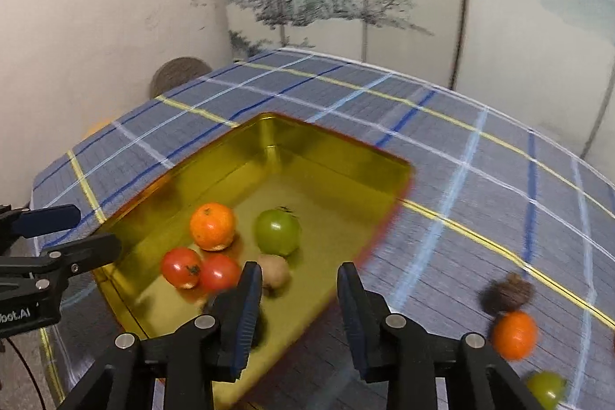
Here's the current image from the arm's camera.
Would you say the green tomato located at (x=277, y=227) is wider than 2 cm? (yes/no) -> Yes
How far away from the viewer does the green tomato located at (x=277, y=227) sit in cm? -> 19.5 cm
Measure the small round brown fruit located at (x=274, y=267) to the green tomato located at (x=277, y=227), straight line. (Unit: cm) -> 2.9 cm
